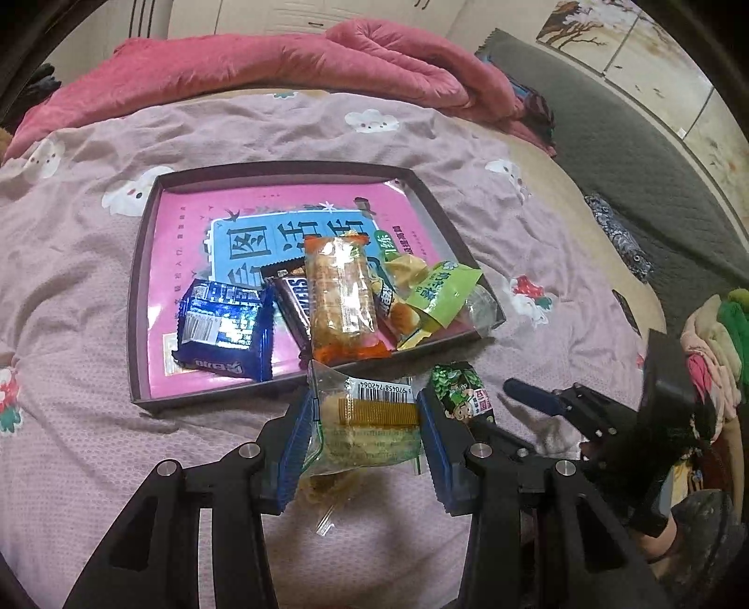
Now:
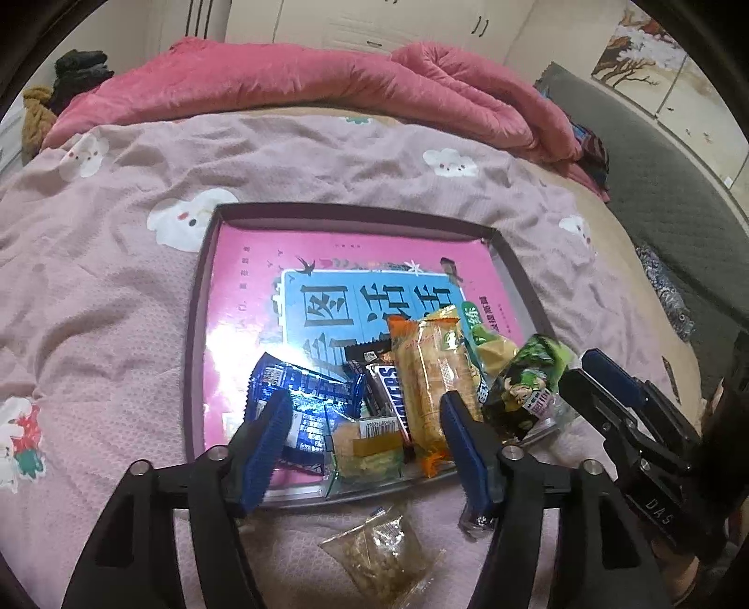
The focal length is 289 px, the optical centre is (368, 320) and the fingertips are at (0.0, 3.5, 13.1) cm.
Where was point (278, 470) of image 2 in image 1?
[205, 373]
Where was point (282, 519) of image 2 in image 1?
[209, 415]
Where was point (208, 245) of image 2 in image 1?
[150, 209]
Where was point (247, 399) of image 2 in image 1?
[179, 317]
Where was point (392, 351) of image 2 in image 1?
[302, 268]
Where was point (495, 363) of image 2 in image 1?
[404, 275]
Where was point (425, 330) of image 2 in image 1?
[328, 243]
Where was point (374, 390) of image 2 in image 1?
[284, 296]
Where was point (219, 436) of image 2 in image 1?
[160, 352]
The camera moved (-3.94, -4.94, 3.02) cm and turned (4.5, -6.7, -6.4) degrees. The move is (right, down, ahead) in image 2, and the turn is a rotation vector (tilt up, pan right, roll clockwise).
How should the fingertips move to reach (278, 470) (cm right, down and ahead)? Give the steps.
Same point in image 1: (205, 373)
Lens distortion: too large to triangulate
Depth: about 15.1 cm
Right of the camera: about -5.4 cm
Down from the camera: about 9.0 cm
From the fingertips = (right, down, depth) - fingertips = (-5.4, 9.0, 15.1) - (0.0, 3.5, 13.1) = (-5.4, 5.5, 2.0) cm
Between the fingers? no
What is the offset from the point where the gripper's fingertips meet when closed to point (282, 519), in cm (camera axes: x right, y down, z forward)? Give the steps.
Same point in image 1: (209, 415)
Lens distortion: too large to triangulate
Depth: about 13.0 cm
Right of the camera: about -4.8 cm
Down from the camera: about 11.2 cm
From the fingertips = (right, down, depth) - fingertips = (-4.8, 11.2, 13.0) - (0.0, 3.5, 13.1) = (-4.8, 7.7, -0.1) cm
Between the fingers? no
